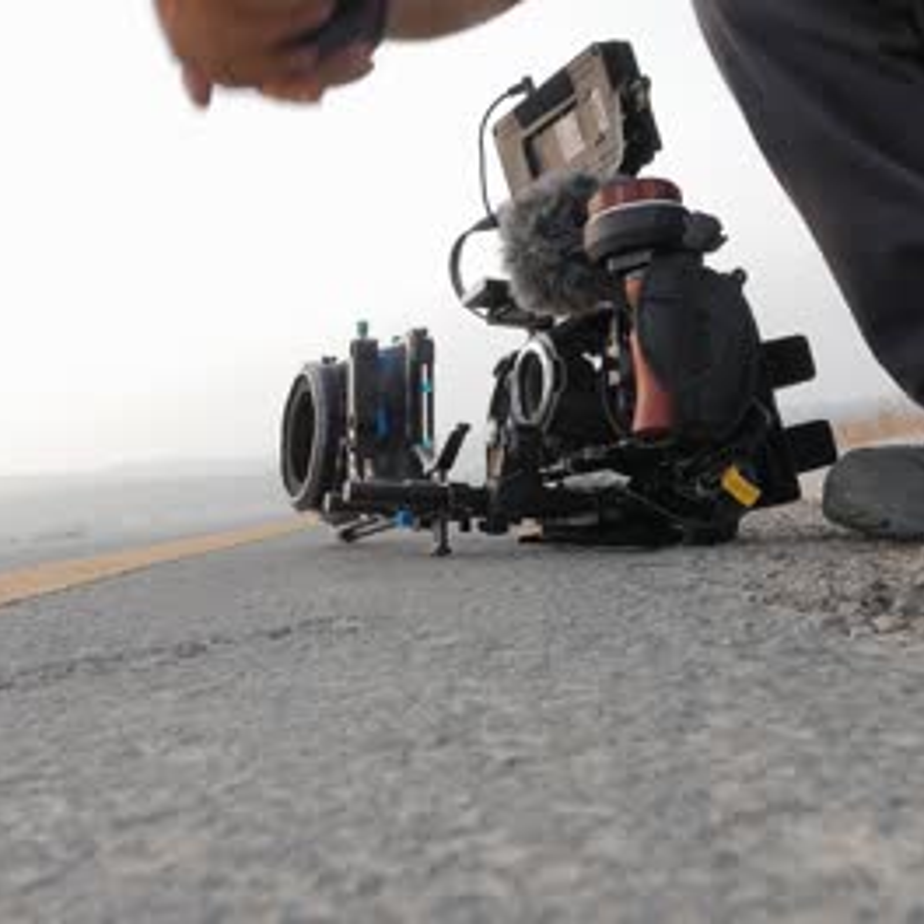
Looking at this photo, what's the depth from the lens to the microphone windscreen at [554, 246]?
1376 millimetres
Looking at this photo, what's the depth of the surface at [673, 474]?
1333 millimetres
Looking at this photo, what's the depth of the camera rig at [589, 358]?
1392 millimetres
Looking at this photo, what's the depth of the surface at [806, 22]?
1318 millimetres
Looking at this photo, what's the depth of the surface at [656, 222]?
1246 millimetres
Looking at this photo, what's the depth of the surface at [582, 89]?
1622 millimetres
